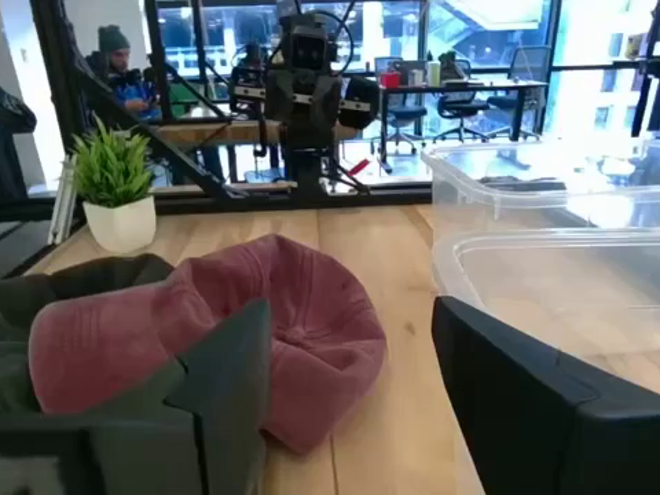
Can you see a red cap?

Yes.

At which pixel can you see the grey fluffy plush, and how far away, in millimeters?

Can't see any grey fluffy plush.

